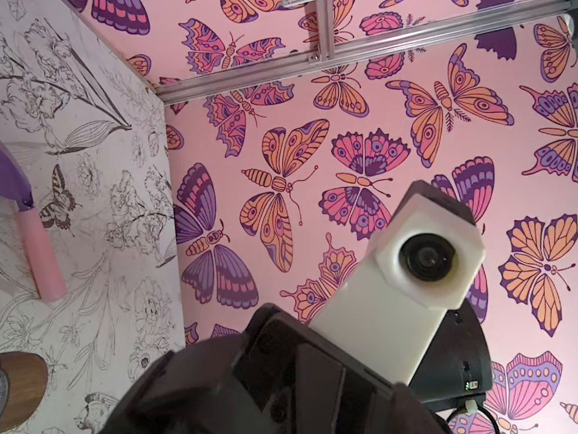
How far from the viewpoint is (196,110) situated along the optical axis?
93.3 cm

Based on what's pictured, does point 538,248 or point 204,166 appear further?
point 204,166

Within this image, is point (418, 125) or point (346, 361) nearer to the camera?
point (346, 361)

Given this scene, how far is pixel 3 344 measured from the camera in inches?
15.62

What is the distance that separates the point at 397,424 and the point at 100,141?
2.108 ft

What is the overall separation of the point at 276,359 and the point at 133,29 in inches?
28.35

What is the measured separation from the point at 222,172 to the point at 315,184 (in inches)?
8.58

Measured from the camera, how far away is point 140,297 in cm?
67.1

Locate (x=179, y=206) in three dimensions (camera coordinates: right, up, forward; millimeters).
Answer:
(-252, 26, 906)

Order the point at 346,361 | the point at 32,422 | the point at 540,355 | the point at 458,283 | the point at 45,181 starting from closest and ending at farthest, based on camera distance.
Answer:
1. the point at 458,283
2. the point at 346,361
3. the point at 32,422
4. the point at 45,181
5. the point at 540,355

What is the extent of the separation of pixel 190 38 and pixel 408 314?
2.454 feet

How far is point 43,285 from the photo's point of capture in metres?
0.44

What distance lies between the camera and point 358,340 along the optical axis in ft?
0.61

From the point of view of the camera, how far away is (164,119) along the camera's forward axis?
0.89 m

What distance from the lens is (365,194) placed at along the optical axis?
0.85 metres

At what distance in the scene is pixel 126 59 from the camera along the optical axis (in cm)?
79.2

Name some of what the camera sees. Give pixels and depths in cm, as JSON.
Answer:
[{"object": "stand", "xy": [25, 384], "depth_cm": 30.7}]

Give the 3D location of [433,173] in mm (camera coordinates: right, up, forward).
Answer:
(312, 90, 830)
